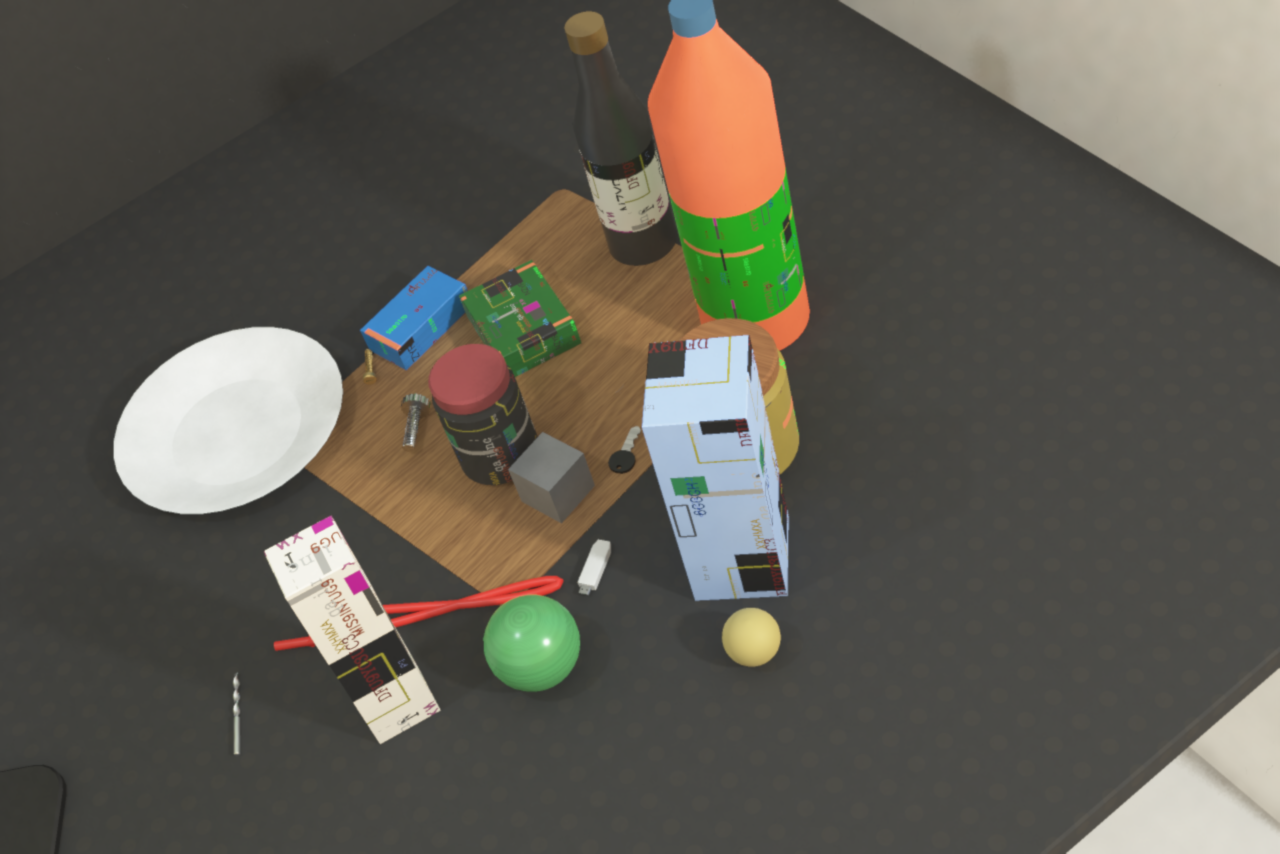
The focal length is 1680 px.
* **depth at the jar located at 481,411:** 123 cm
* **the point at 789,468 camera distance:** 126 cm
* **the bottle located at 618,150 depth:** 132 cm
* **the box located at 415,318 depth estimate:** 139 cm
